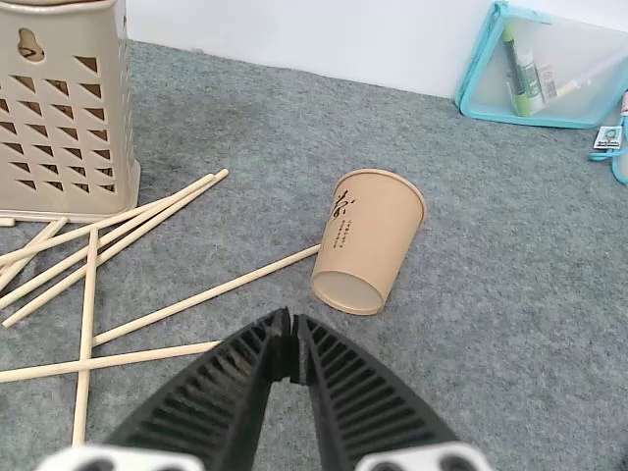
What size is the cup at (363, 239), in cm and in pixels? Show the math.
True size ~ 10.8 cm
Endpoints: (334, 308), (392, 173)
Size in the image = sqrt((392 - 334)**2 + (308 - 173)**2) = 147 px
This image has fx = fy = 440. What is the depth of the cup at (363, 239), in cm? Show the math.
Distance = focal length * true size / size in the image = 440 * 10.8 / 147 = 32.3 cm
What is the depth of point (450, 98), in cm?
57.8
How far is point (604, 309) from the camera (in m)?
0.399
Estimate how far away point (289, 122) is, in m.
0.455
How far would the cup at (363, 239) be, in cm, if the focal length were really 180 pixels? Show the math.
Distance = focal length * true size / size in the image = 180 * 10.8 / 147 = 13.2 cm
